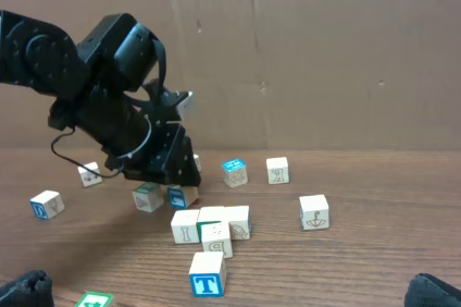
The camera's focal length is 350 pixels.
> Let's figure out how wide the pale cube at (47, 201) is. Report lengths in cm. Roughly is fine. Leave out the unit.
4
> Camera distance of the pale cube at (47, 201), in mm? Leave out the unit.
511
